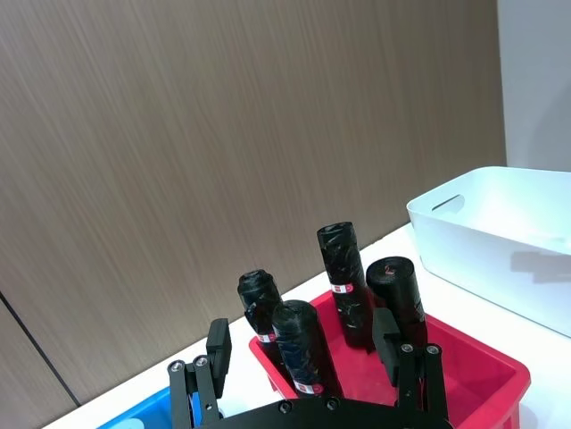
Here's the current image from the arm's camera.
**The spot at pixel 399,59 — depth?
A. 132.2 cm
B. 65.7 cm
C. 266.3 cm**
B

**The spot at pixel 393,413 — depth?
A. 23.7 cm
B. 13.1 cm**
B

**The spot at pixel 119,346 — depth?
A. 52.6 cm
B. 111.3 cm**
A

